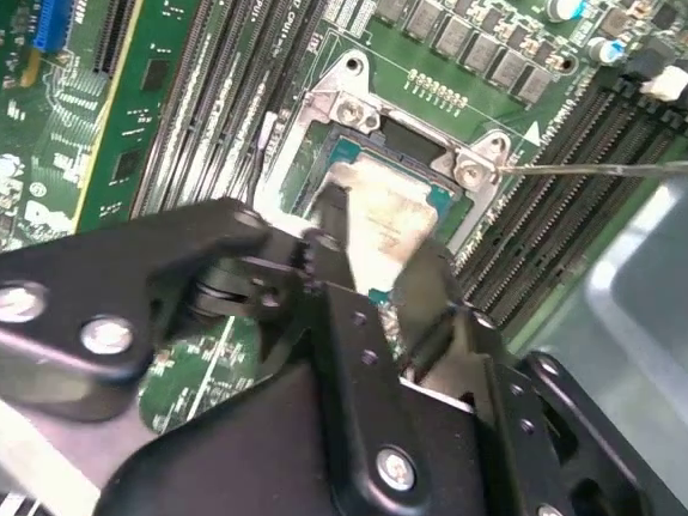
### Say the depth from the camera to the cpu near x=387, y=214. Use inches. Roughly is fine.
approx. 7 in

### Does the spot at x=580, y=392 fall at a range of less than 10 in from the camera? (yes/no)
yes

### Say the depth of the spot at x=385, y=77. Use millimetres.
approx. 154 mm

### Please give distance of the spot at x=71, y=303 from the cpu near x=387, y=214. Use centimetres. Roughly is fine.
approx. 12 cm

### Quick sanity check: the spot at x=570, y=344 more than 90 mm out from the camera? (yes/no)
yes

